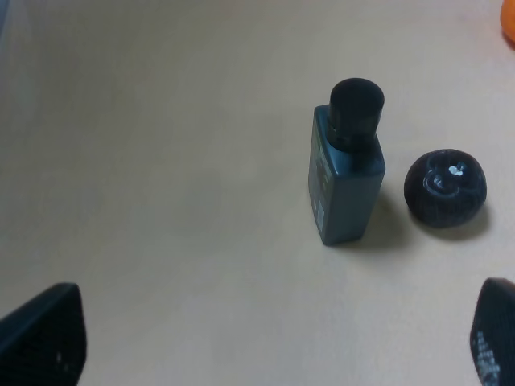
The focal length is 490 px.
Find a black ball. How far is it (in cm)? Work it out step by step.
Location: (446, 181)
Endpoints: (445, 149), (445, 227)
Size in the image = 227 − 149 = 78 px
True size ≈ 5.9 cm
Distance = focal length × true size / size in the image = 490 × 5.9 / 78 = 37.1 cm
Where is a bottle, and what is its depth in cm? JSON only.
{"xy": [348, 168], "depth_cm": 30.9}
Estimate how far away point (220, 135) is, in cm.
45.3
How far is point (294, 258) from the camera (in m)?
0.387
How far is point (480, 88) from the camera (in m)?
0.468
